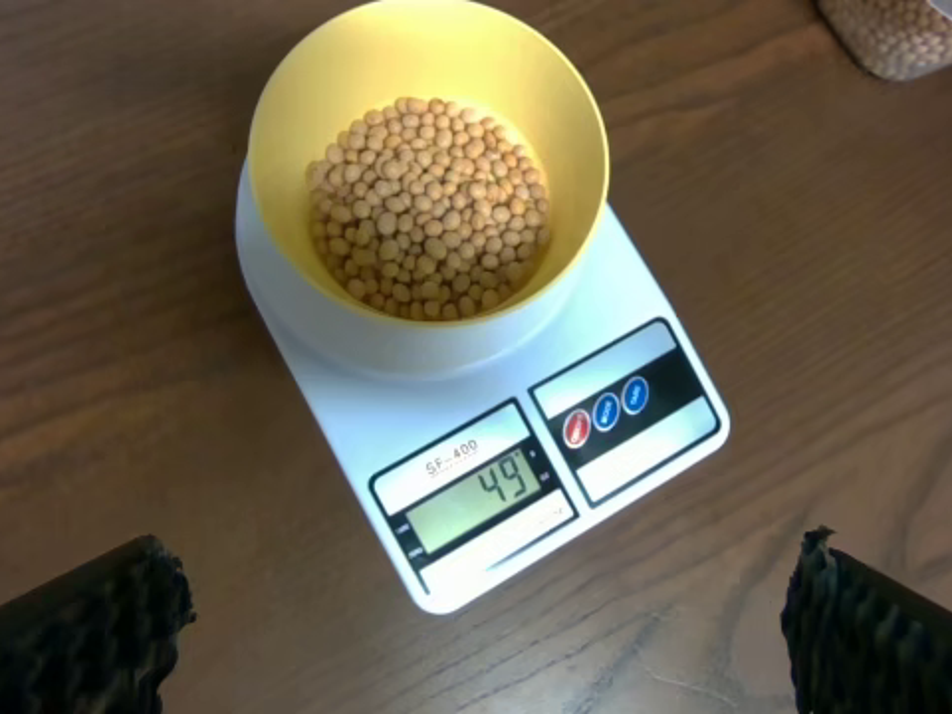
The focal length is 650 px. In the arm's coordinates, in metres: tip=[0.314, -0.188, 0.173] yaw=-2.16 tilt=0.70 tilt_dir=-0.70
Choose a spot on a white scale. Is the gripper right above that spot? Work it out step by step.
White scale: pixel (496, 455)
Going straight down, the gripper lands at: (446, 542)
Offset right in the image ≈ 0.020 m
Offset up in the image ≈ 0.034 m
Image right, in the arm's axes = (cos(yaw), sin(yaw)) = (cos(-2.16), sin(-2.16)) = (-0.556, -0.831)
Image up, in the arm's axes = (-sin(yaw), cos(yaw)) = (0.831, -0.556)
Move = offset right × image right + offset up × image up = 0.020 × (-0.556, -0.831) + 0.034 × (0.831, -0.556) = (0.017, -0.036) m
Goal = tip + move = (0.314, -0.188) + (0.017, -0.036) = (0.331, -0.224) m
Distance to move = √(0.017² + (-0.036)²) = 0.040 m
Lined up (within 0.02 m)? 0.040 ≥ 0.02, so no
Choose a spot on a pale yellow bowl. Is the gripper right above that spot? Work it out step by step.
Pale yellow bowl: pixel (403, 48)
Going straight down, the gripper lands at: (446, 542)
Offset right in the image ≈ -0.021 m
Offset up in the image ≈ 0.174 m
Image right, in the arm's axes = (cos(yaw), sin(yaw)) = (cos(-2.16), sin(-2.16)) = (-0.556, -0.831)
Image up, in the arm's axes = (-sin(yaw), cos(yaw)) = (0.831, -0.556)
Move = offset right × image right + offset up × image up = -0.021 × (-0.556, -0.831) + 0.174 × (0.831, -0.556) = (0.156, -0.079) m
Goal = tip + move = (0.314, -0.188) + (0.156, -0.079) = (0.470, -0.267) m
Distance to move = √(0.156² + (-0.079)²) = 0.175 m
Lined up (within 0.02 m)? 0.175 ≥ 0.02, so no
